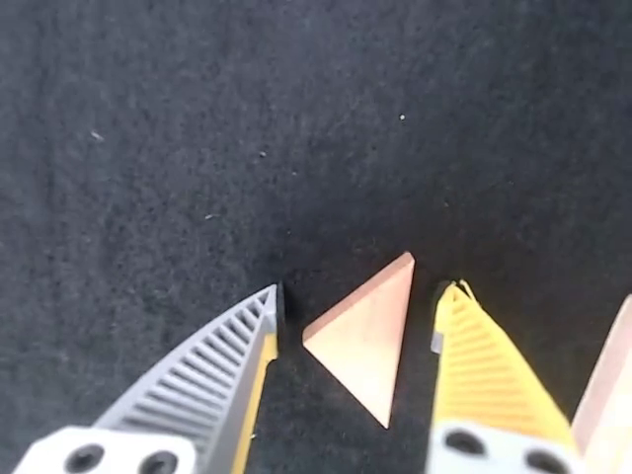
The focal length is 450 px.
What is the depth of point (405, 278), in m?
0.11
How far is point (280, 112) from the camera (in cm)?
10.0
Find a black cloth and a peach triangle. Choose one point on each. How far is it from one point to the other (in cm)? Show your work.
Black cloth: pixel (204, 152), depth ≈ 10.3 cm
Peach triangle: pixel (354, 340), depth ≈ 11.3 cm
Difference in the image plane ≈ 5.7 cm
Depth difference = 11.3 - 10.3 = 1.0 cm
Straight-line distance = sqrt(difference in the image plane^2 + depth difference^2) = sqrt(5.7^2 + 1.0^2) = 5.8 cm
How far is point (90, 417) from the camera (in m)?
0.12
